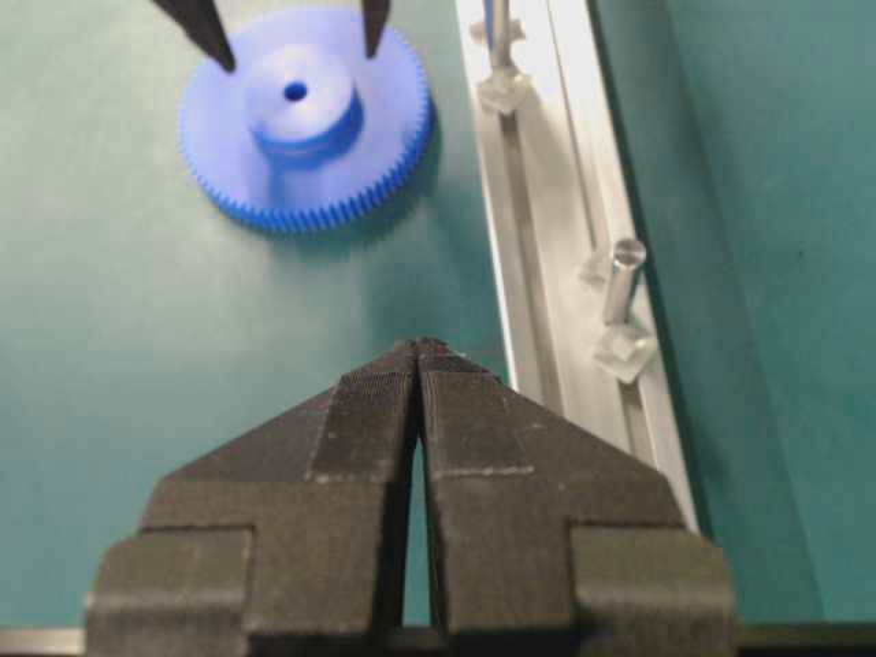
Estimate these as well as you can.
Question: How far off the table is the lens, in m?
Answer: 0.36 m.

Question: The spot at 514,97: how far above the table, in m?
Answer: 0.03 m.

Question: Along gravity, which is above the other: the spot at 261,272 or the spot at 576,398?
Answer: The spot at 576,398.

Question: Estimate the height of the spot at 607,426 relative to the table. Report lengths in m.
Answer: 0.02 m.

